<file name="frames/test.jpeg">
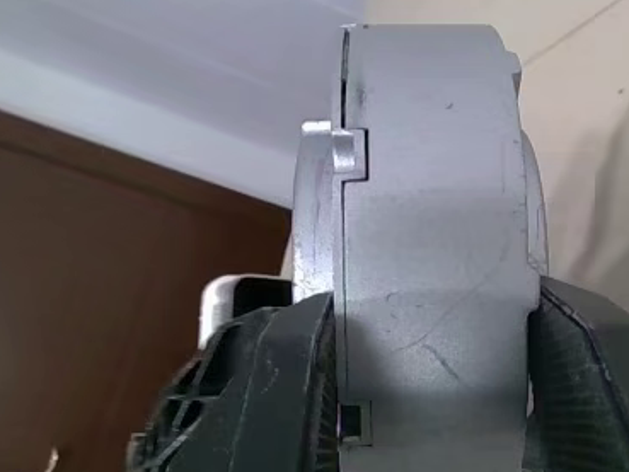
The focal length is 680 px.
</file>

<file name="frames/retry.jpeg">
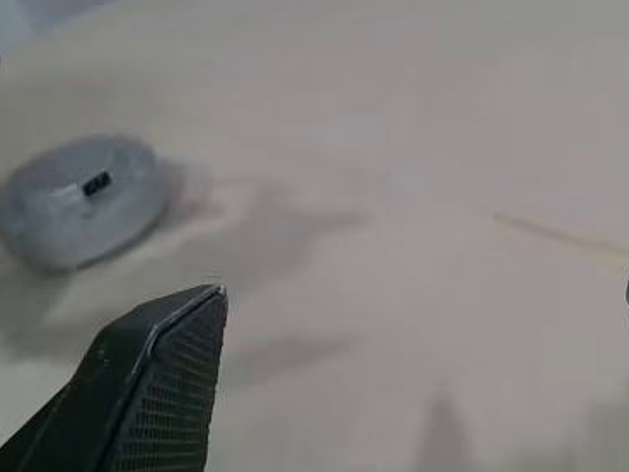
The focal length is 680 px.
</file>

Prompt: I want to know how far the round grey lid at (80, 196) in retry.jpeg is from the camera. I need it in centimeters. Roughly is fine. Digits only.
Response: 35

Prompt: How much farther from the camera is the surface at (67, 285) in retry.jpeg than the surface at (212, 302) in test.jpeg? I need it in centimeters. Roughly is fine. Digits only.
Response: 10

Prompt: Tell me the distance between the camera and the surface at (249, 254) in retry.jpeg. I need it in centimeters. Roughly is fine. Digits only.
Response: 31

